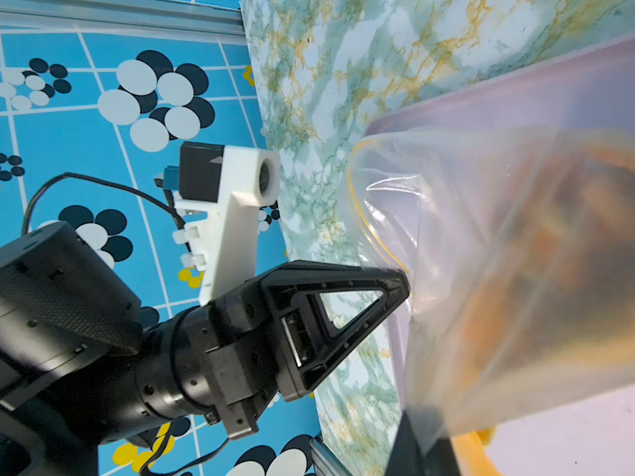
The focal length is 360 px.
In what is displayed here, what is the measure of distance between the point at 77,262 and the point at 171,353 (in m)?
0.07

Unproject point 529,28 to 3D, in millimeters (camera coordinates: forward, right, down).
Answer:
(182, 121, -114)

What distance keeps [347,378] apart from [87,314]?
14.17 inches

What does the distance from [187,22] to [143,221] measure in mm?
292

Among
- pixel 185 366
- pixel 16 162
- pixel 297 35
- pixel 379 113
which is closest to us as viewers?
pixel 185 366

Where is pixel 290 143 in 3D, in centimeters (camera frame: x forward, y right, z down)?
(51.6, -3.2, -12.2)

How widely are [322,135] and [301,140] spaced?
6.1cm

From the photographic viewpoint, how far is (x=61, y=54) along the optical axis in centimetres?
57.6

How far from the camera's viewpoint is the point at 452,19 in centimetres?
23.0

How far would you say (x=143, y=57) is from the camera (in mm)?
611

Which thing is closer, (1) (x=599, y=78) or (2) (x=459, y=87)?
(1) (x=599, y=78)

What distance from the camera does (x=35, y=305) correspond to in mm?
217

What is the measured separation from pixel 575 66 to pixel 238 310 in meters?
0.21

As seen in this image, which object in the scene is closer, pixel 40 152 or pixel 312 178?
pixel 312 178

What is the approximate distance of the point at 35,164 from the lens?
57.2cm

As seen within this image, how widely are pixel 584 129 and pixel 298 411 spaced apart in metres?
0.69

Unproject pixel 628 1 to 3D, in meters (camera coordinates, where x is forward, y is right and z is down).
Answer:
(0.135, 0.144, -0.104)

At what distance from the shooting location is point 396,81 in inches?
11.63

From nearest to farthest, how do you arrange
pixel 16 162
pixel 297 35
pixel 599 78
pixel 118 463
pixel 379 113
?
pixel 599 78
pixel 379 113
pixel 297 35
pixel 16 162
pixel 118 463

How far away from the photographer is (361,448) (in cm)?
52.4

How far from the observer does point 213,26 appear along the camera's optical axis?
0.62 m

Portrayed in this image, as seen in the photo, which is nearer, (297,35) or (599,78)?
(599,78)

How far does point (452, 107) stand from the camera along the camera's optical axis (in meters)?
0.24
